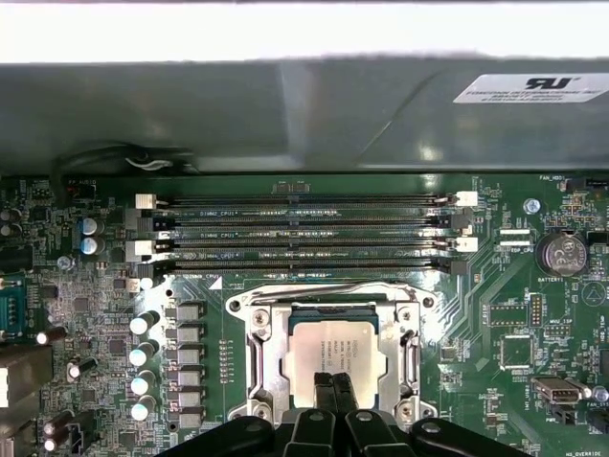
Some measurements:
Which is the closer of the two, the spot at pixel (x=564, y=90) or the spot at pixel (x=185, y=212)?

the spot at pixel (x=564, y=90)

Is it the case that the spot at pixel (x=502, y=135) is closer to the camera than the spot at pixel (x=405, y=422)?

yes

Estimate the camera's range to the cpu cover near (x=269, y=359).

~17.7 centimeters

